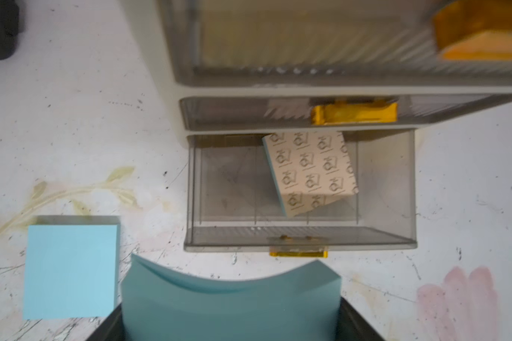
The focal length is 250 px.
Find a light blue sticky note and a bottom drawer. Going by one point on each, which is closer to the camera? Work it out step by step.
Light blue sticky note: pixel (72, 254), depth ≈ 22.8 cm
Bottom drawer: pixel (236, 217), depth ≈ 26.0 cm
Comparison: 22.8 < 26.0
Closer: light blue sticky note
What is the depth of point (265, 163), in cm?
26.8
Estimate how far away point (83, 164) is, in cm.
24.5
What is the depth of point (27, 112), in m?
0.242
